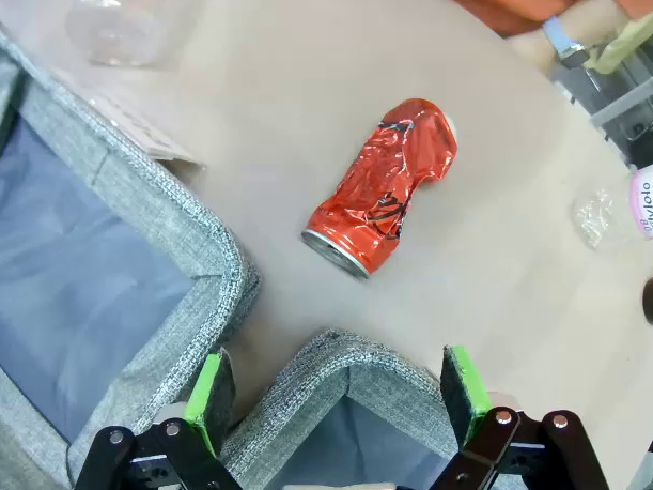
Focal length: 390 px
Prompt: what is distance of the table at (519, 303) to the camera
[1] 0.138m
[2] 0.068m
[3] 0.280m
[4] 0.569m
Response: 3

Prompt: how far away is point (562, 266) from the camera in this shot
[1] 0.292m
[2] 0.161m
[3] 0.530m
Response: 1

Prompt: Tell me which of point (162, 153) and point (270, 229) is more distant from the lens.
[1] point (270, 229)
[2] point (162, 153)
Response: 1

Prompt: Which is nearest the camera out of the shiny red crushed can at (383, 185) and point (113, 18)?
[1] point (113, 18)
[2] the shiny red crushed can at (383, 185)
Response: 2

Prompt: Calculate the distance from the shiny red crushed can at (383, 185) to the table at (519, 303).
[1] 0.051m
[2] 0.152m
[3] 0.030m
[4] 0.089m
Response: 2

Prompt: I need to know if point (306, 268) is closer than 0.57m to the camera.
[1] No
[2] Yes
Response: 2

